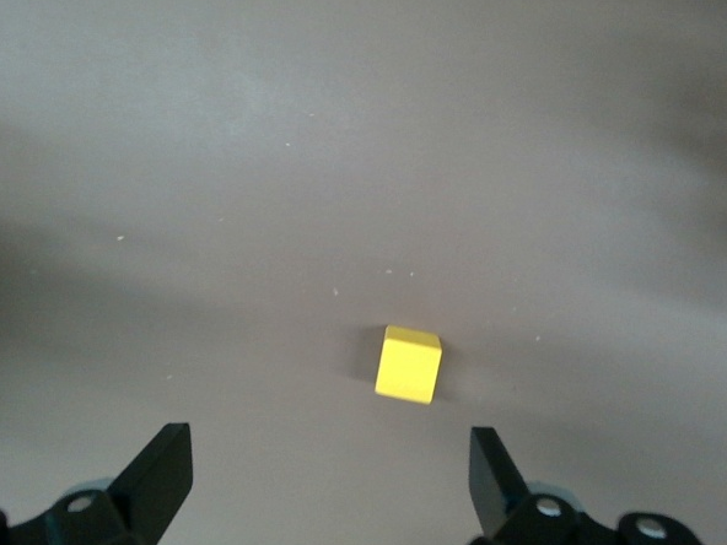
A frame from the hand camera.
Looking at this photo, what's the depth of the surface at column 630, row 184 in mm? 409 millimeters
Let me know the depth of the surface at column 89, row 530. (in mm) 99 millimeters
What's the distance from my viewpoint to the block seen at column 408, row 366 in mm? 409 millimeters
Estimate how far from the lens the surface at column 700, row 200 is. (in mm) 404 millimeters
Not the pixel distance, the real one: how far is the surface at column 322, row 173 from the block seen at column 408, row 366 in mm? 189 millimeters
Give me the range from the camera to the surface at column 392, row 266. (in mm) 442 millimeters
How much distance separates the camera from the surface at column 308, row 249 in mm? 448 millimeters
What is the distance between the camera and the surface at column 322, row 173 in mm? 436 millimeters
